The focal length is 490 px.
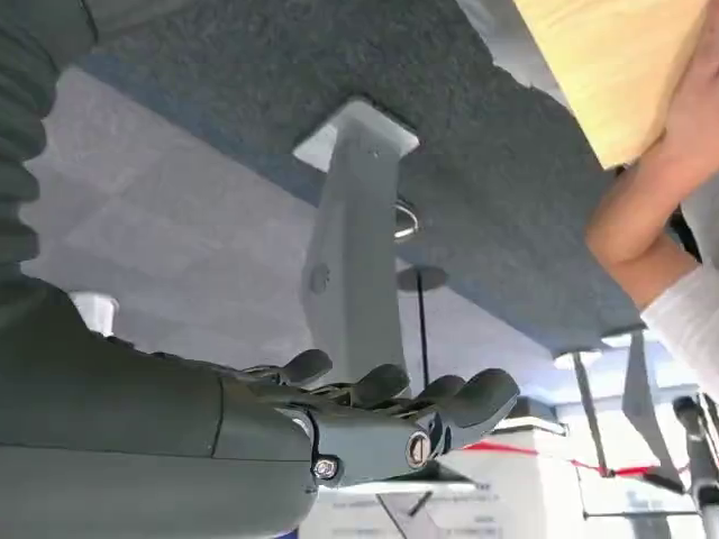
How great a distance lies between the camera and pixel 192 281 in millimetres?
2521

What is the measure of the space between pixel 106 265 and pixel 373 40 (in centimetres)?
177.4

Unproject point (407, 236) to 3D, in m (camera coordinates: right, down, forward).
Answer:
(0.205, -0.143, 2.103)

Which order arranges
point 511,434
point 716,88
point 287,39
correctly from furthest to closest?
1. point 511,434
2. point 287,39
3. point 716,88

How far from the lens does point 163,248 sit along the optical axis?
222.5 cm

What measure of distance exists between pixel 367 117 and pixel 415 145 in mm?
195

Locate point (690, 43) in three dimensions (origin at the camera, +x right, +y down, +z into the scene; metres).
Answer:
(0.274, -0.188, 0.396)

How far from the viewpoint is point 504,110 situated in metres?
1.48

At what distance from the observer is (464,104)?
1458 mm

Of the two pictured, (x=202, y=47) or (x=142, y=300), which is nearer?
(x=202, y=47)

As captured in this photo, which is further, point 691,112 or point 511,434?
point 511,434

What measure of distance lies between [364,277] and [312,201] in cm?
71.1

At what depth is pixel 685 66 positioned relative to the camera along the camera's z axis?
417mm

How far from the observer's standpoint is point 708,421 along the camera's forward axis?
150.1 centimetres

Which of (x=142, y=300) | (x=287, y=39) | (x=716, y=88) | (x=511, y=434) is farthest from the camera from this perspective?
(x=511, y=434)

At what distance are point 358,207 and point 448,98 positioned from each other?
1.418 feet

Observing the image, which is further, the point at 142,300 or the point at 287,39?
the point at 142,300

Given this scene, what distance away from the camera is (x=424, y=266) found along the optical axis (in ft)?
7.82

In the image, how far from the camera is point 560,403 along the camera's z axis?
506.7cm

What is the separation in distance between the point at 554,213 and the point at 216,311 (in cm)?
193.7

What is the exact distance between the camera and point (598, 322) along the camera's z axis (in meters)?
3.05

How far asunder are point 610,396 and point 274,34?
4515 millimetres

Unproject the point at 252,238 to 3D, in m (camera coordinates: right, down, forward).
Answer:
(-0.472, -0.136, 2.147)
